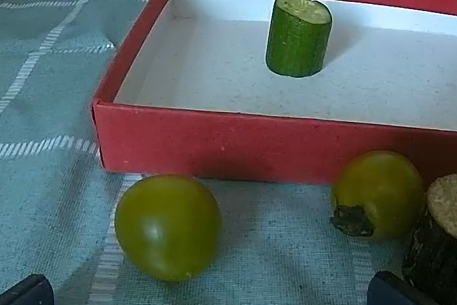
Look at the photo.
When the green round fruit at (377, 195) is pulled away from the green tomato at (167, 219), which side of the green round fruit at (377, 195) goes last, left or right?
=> left
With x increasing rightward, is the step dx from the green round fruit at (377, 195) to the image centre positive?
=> no
